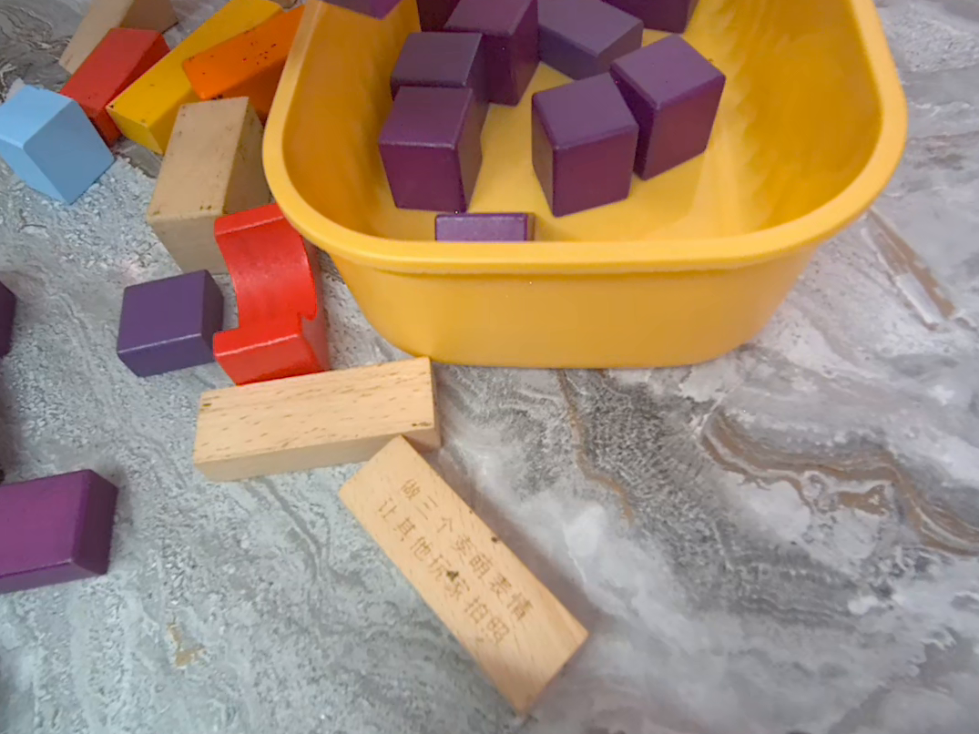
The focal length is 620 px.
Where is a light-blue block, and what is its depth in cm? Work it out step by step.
Location: (45, 136)
Edge pixels: (15, 172), (83, 113)
Size in the image = sqrt((83 - 15)^2 + (172 - 113)^2) = 90 px
Real size ≈ 3.7 cm
Depth = focal length * real size / size in the image = 620 * 3.7 / 90 = 25.5 cm
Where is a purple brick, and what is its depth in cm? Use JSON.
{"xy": [15, 538], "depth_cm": 18.2}
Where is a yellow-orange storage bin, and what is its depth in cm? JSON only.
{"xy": [652, 280], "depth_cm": 14.8}
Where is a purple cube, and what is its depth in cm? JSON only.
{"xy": [585, 128], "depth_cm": 20.5}
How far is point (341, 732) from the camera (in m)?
0.160
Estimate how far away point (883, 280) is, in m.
0.204
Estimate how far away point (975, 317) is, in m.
0.193
